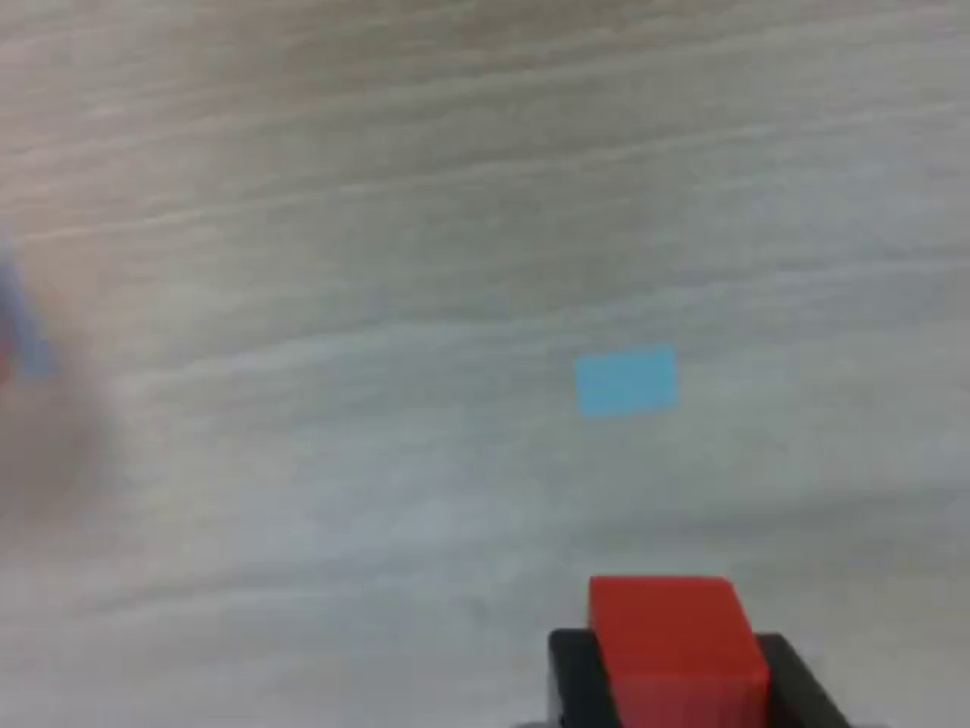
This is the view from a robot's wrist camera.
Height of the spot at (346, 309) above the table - 0.0 in.
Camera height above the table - 8.8 in.
